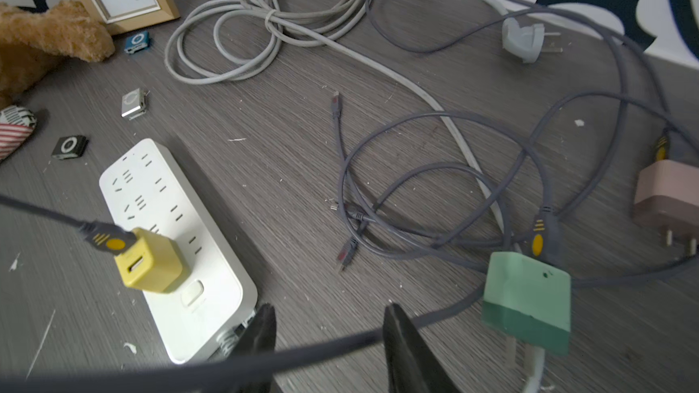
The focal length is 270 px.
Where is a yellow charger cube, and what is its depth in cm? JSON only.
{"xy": [151, 267], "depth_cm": 20.2}
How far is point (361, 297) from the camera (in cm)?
22.9
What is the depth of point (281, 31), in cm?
38.6
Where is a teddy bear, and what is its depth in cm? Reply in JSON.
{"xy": [17, 43], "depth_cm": 41.4}
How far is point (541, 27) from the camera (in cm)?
27.5
